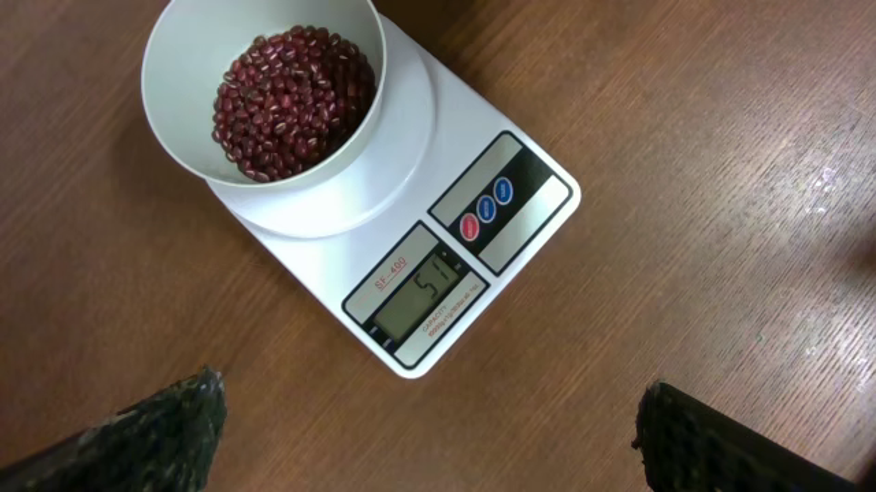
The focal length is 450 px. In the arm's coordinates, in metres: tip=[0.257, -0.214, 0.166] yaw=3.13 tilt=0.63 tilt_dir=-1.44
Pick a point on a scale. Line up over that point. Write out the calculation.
Scale: at (405, 239)
Going straight down, the gripper lands at: (467, 352)
Error right in the picture ≈ -0.035 m
Error up in the picture ≈ 0.064 m
Picture right, in the arm's axes = (cos(yaw), sin(yaw)) = (cos(3.13), sin(3.13)) = (-1.000, 0.012)
Picture up, in the arm's axes = (-sin(yaw), cos(yaw)) = (-0.012, -1.000)
Move = error right × picture right + error up × picture up = -0.035 × (-1.000, 0.012) + 0.064 × (-0.012, -1.000) = (0.034, -0.064) m
Target = tip + move = (0.257, -0.214) + (0.034, -0.064) = (0.291, -0.278) m
Distance to move = √(0.034² + (-0.064)²) = 0.072 m
Lined up to begin with (within 0.02 m)? 0.072 ≥ 0.02, so no
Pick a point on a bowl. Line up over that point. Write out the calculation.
Bowl: at (205, 32)
Going straight down, the gripper lands at: (467, 352)
Error right in the picture ≈ -0.128 m
Error up in the picture ≈ 0.160 m
Picture right, in the arm's axes = (cos(yaw), sin(yaw)) = (cos(3.13), sin(3.13)) = (-1.000, 0.012)
Picture up, in the arm's axes = (-sin(yaw), cos(yaw)) = (-0.012, -1.000)
Move = error right × picture right + error up × picture up = -0.128 × (-1.000, 0.012) + 0.160 × (-0.012, -1.000) = (0.126, -0.162) m
Target = tip + move = (0.257, -0.214) + (0.126, -0.162) = (0.383, -0.376) m
Distance to move = √(0.126² + (-0.162)²) = 0.205 m
Lined up to begin with (within 0.02 m)? 0.205 ≥ 0.02, so no
